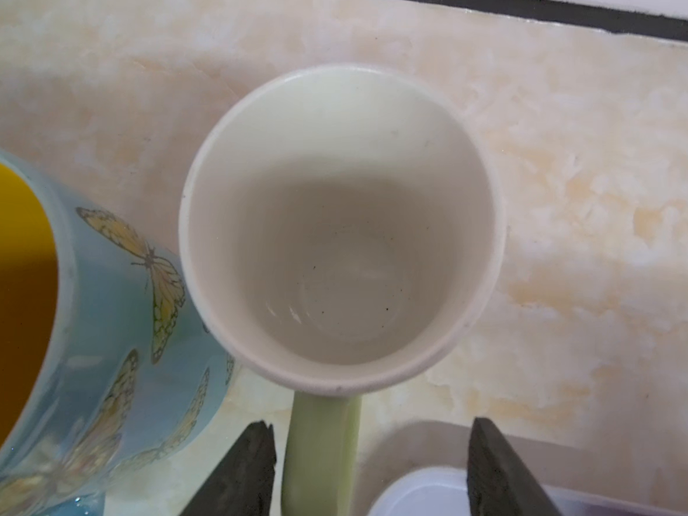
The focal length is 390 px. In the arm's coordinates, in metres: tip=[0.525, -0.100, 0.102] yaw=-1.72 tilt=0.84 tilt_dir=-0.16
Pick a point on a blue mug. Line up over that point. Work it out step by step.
Blue mug: at (135, 370)
Spot straight below the gripper: (363, 418)
Error right in the picture ≈ -0.056 m
Error up in the picture ≈ 0.016 m
Picture right, in the arm's axes = (cos(yaw), sin(yaw)) = (cos(-1.72), sin(-1.72)) = (-0.149, -0.989)
Picture up, in the arm's axes = (-sin(yaw), cos(yaw)) = (0.989, -0.149)
Move = error right × picture right + error up × picture up = -0.056 × (-0.149, -0.989) + 0.016 × (0.989, -0.149) = (0.024, 0.053) m
Target = tip + move = (0.525, -0.100) + (0.024, 0.053) = (0.549, -0.047) m
Distance to move = √(0.024² + 0.053²) = 0.058 m
Already lined up (within 0.02 m)? 0.058 ≥ 0.02, so no
